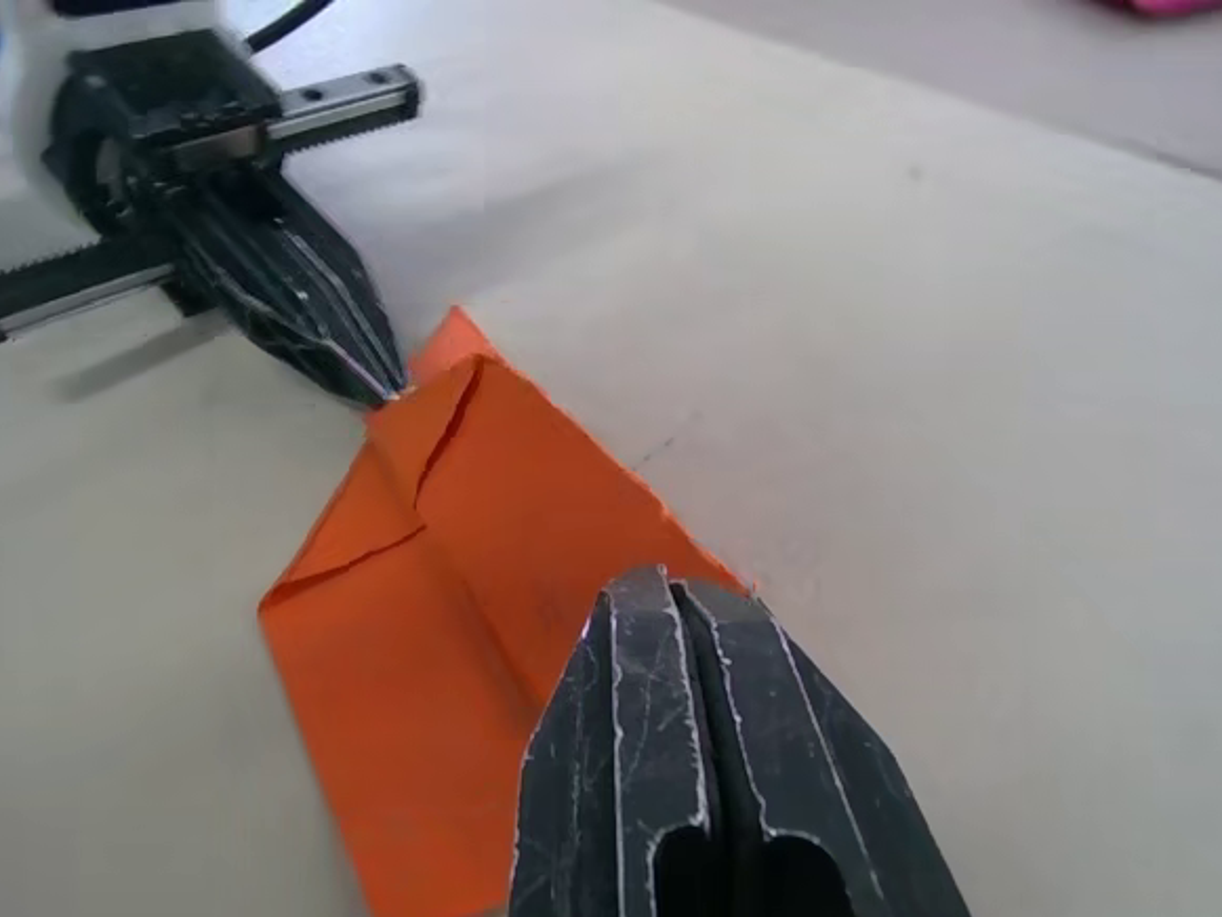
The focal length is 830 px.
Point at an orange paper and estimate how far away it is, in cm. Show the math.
Position in the image: (423, 619)
Edge pixels: (331, 805), (595, 442)
Size in the image = √((595 - 331)² + (805 - 442)²) = 449 px
Physical size ≈ 7.9 cm
Depth = focal length · physical size / size in the image = 830 · 7.9 / 449 = 14.6 cm
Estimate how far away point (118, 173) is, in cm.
18.8
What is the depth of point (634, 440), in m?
0.18
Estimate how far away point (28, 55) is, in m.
0.18
